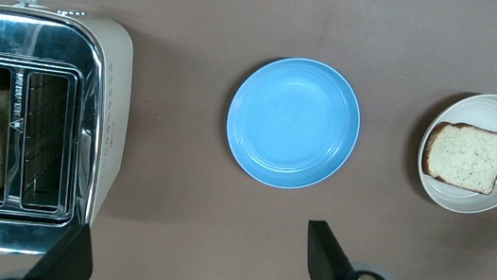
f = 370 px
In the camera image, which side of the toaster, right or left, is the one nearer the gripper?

Right.

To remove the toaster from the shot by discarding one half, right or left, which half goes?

Left.

